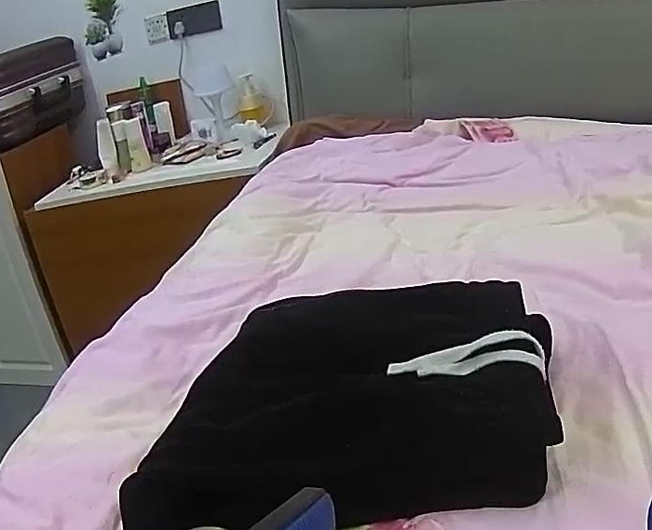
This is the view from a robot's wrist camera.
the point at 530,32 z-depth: 56.7 inches
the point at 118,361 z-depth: 28.9 inches
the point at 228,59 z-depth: 74.6 inches
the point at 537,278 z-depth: 31.4 inches
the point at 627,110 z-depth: 53.7 inches
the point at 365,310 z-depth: 25.5 inches
